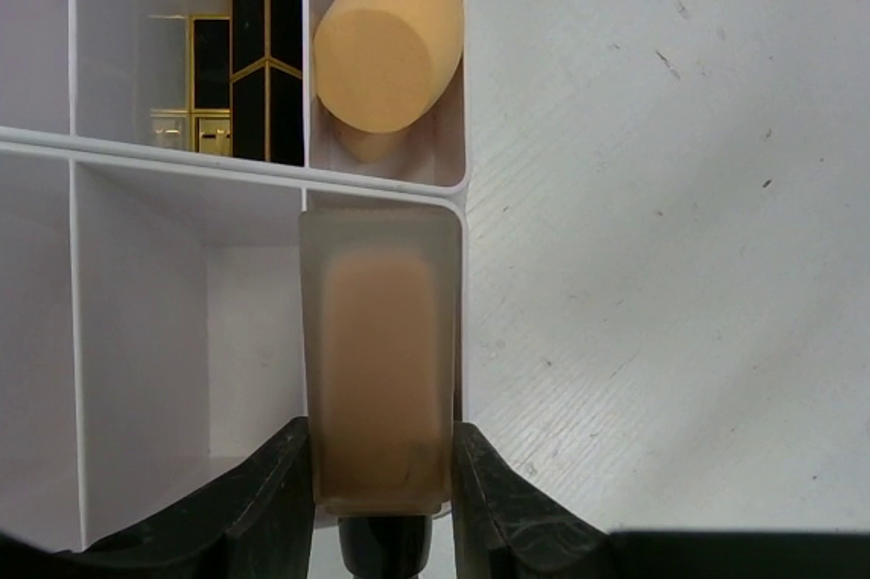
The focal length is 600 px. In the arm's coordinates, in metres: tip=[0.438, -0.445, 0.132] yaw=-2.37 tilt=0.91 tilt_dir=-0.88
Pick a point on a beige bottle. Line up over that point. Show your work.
Beige bottle: pixel (381, 362)
Spot straight below the gripper: (385, 434)
Gap right in the image ~ -0.002 m
Gap up in the image ~ 0.017 m
Image right, in the arm's axes = (cos(yaw), sin(yaw)) = (cos(-2.37), sin(-2.37)) = (-0.717, -0.697)
Image up, in the arm's axes = (-sin(yaw), cos(yaw)) = (0.697, -0.717)
Move = gap right * image right + gap up * image up = -0.002 * (-0.717, -0.697) + 0.017 * (0.697, -0.717) = (0.013, -0.011) m
Target = tip + move = (0.438, -0.445) + (0.013, -0.011) = (0.451, -0.456) m
Distance to move = sqrt(0.013**2 + (-0.011)**2) = 0.017 m
Already lined up (within 0.02 m)? 0.017 < 0.02, so yes
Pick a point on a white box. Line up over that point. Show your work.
White box: pixel (78, 301)
Spot straight below the gripper: (385, 434)
Gap right in the image ~ -0.070 m
Gap up in the image ~ 0.031 m
Image right, in the arm's axes = (cos(yaw), sin(yaw)) = (cos(-2.37), sin(-2.37)) = (-0.717, -0.697)
Image up, in the arm's axes = (-sin(yaw), cos(yaw)) = (0.697, -0.717)
Move = gap right * image right + gap up * image up = -0.070 * (-0.717, -0.697) + 0.031 * (0.697, -0.717) = (0.072, 0.027) m
Target = tip + move = (0.438, -0.445) + (0.072, 0.027) = (0.510, -0.418) m
Distance to move = sqrt(0.072**2 + 0.027**2) = 0.077 m
Already lined up (within 0.02 m)? 0.077 >= 0.02, so no
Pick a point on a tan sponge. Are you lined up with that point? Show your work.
Tan sponge: pixel (384, 66)
Spot straight below the gripper: (385, 434)
Gap right in the image ~ 0.001 m
Gap up in the image ~ 0.103 m
Image right, in the arm's axes = (cos(yaw), sin(yaw)) = (cos(-2.37), sin(-2.37)) = (-0.717, -0.697)
Image up, in the arm's axes = (-sin(yaw), cos(yaw)) = (0.697, -0.717)
Move = gap right * image right + gap up * image up = 0.001 * (-0.717, -0.697) + 0.103 * (0.697, -0.717) = (0.071, -0.075) m
Target = tip + move = (0.438, -0.445) + (0.071, -0.075) = (0.509, -0.520) m
Distance to move = sqrt(0.071**2 + (-0.075)**2) = 0.103 m
Lined up (within 0.02 m)? 0.103 >= 0.02, so no
